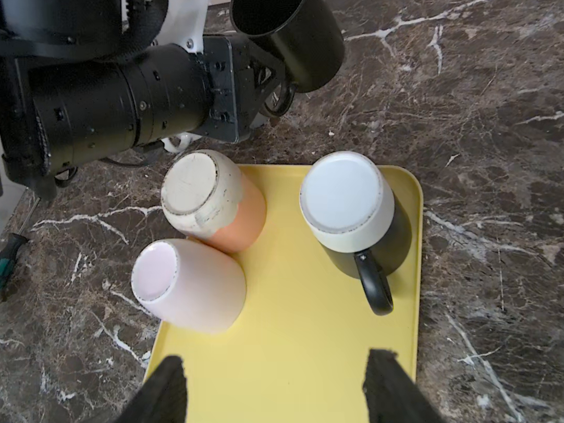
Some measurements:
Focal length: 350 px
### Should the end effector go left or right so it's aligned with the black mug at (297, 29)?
I'm going with right.

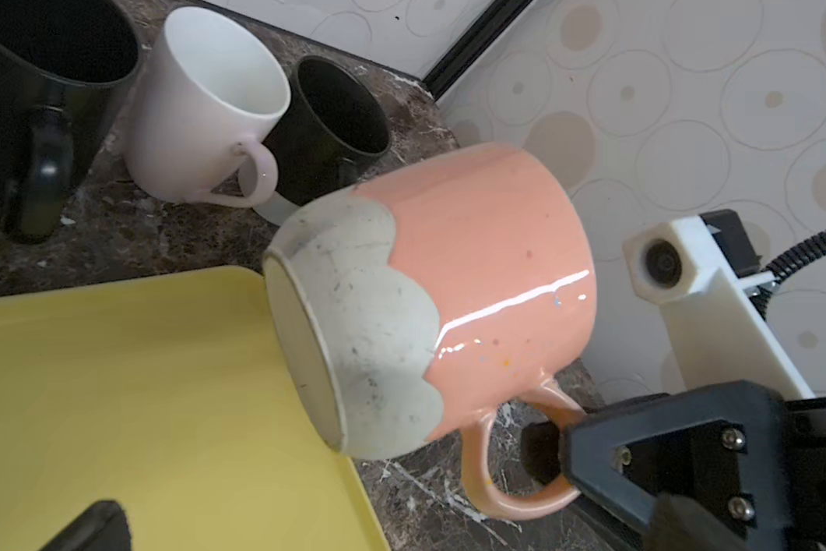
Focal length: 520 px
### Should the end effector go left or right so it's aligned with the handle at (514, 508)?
I'm going with right.

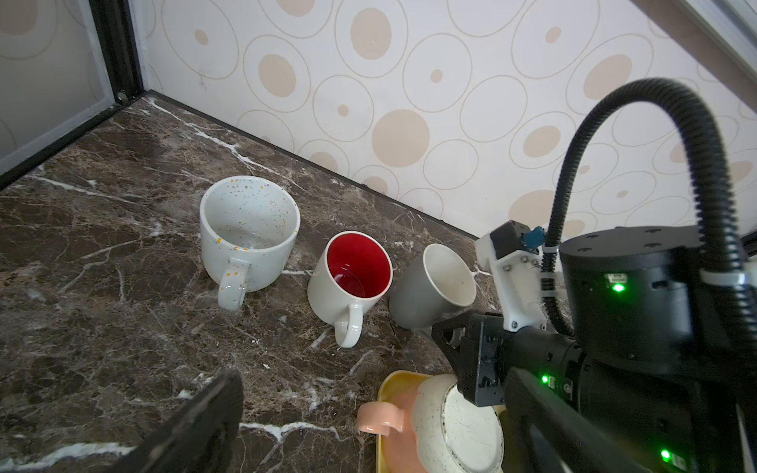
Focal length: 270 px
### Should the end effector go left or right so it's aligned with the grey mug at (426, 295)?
I'm going with right.

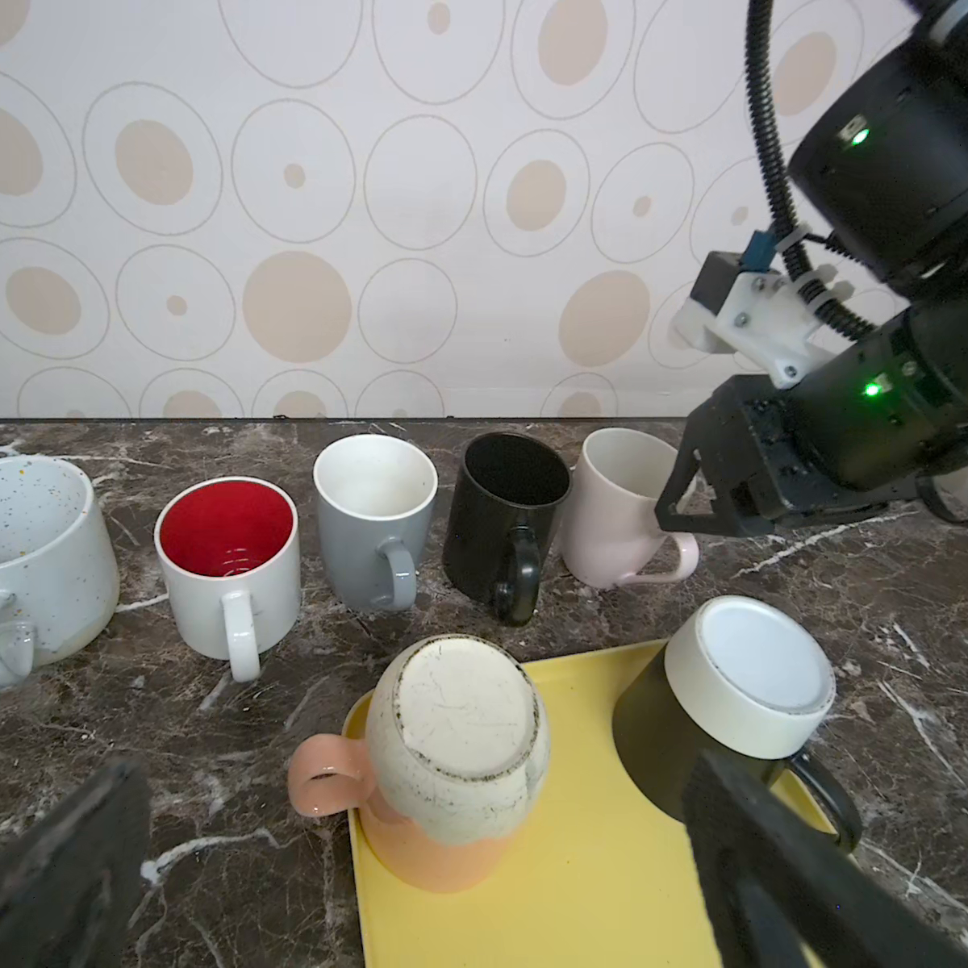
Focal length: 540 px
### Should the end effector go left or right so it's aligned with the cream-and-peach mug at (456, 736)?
I'm going with right.

